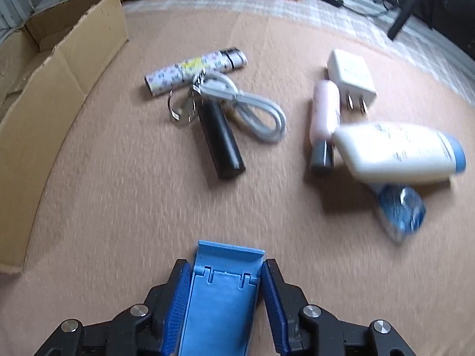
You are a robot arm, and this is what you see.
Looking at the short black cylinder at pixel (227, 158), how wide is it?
0.016 m
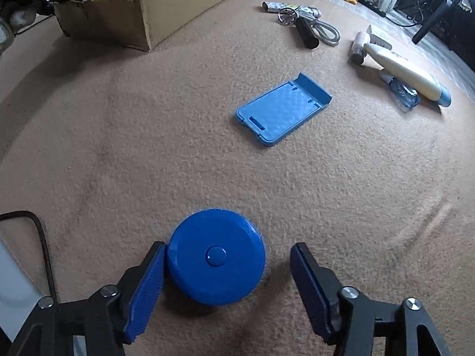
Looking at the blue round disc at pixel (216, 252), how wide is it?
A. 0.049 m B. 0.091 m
A
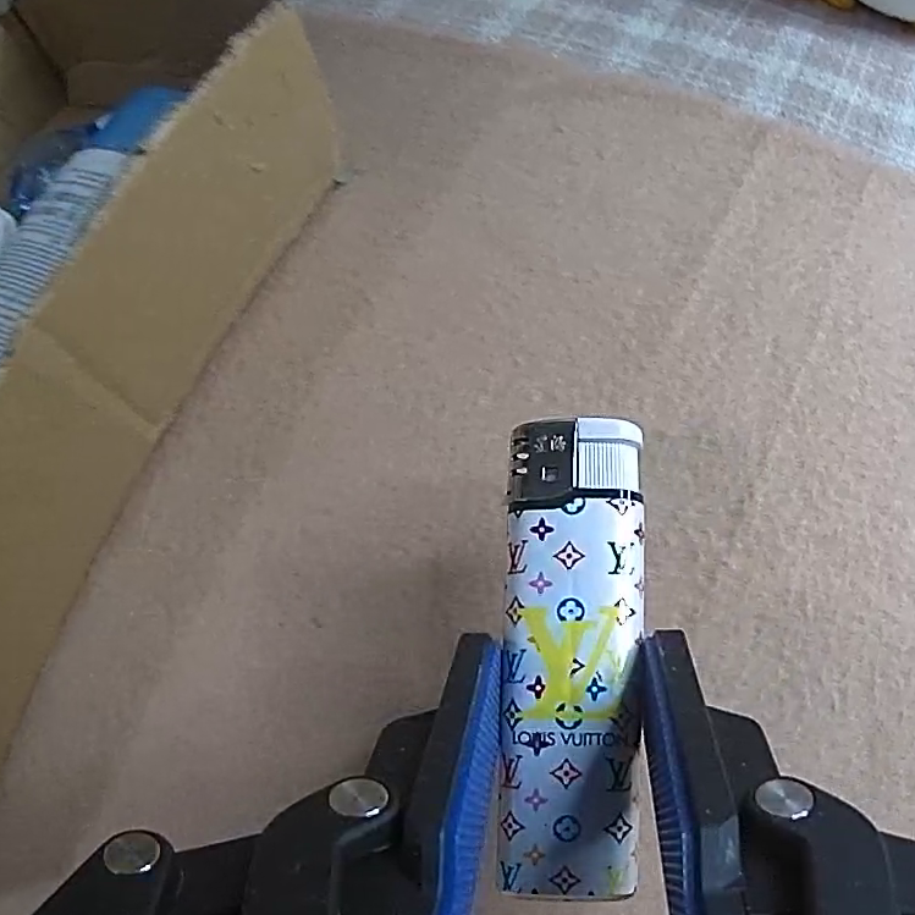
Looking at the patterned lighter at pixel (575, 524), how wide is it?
0.020 m
